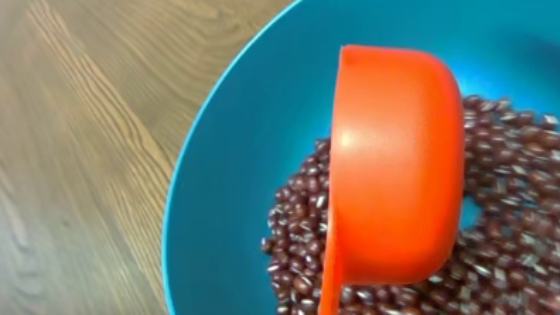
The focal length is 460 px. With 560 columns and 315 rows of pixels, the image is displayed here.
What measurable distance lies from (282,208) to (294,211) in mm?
10

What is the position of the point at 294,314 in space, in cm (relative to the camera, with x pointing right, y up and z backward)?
(0.6, -6.2, -17.7)

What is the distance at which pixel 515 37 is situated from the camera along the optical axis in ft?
0.53

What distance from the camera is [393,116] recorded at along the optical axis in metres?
0.10

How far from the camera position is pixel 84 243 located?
40.5cm

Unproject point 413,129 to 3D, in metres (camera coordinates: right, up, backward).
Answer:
(0.028, 0.006, -0.096)

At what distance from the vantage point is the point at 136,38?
1.689ft

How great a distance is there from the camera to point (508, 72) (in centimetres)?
17.6

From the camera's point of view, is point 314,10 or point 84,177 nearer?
point 314,10

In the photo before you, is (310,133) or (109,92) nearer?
(310,133)

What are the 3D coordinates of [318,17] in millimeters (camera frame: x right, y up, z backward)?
(17, 58, -196)

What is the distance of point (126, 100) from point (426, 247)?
418 mm

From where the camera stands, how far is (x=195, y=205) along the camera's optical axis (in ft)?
0.64

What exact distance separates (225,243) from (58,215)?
31.4 cm

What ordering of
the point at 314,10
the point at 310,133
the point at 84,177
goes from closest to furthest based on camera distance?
the point at 314,10
the point at 310,133
the point at 84,177

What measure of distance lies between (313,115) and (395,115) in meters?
0.13

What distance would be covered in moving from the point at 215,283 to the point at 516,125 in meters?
0.13

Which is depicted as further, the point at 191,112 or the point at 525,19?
the point at 191,112

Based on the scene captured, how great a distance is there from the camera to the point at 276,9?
387 millimetres

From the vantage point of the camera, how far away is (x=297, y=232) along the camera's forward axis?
0.19 metres

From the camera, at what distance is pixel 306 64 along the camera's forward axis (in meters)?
0.21

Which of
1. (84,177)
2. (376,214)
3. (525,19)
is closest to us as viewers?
(376,214)

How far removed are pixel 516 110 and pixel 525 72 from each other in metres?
0.01
